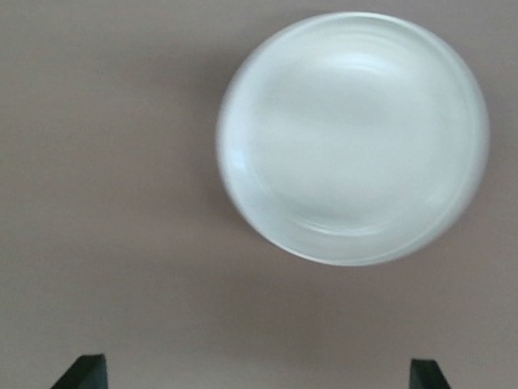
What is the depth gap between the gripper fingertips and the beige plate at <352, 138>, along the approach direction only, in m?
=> 0.250m.
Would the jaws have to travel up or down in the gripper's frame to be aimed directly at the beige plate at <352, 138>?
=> Up.
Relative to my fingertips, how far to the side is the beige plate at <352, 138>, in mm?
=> 57mm to the right.
